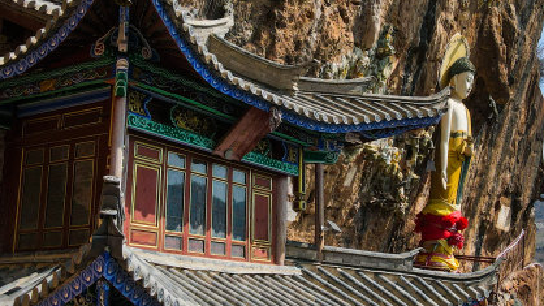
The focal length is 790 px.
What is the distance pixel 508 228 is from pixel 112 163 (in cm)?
1800

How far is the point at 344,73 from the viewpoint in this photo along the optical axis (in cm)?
1281

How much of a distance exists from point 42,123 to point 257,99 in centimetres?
198

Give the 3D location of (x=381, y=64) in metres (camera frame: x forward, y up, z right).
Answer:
(13.85, 1.57, 1.95)

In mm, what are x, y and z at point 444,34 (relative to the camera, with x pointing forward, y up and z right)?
(15605, 2374, 3459)

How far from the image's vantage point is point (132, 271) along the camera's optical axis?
5.27m

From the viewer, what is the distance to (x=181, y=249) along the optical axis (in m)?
7.37

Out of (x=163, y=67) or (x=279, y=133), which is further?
(x=279, y=133)

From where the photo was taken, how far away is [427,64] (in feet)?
49.9

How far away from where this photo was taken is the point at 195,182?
25.2ft

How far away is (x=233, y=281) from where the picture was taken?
24.1 ft

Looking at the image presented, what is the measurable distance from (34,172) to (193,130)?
148cm

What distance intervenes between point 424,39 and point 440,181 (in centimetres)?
295

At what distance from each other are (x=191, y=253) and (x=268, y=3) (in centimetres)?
487

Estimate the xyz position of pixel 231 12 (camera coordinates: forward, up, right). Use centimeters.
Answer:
(1036, 184, -53)

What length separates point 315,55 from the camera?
12.2 meters

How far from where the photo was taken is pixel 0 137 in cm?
762

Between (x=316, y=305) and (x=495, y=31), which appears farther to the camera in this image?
(x=495, y=31)

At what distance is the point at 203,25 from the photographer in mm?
8976

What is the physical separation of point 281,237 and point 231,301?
184cm

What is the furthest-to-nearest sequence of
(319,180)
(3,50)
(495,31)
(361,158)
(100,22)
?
(495,31) > (361,158) > (319,180) > (3,50) > (100,22)

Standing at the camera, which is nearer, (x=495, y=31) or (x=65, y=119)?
(x=65, y=119)

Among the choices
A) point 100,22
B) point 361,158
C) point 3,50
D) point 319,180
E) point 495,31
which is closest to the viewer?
point 100,22
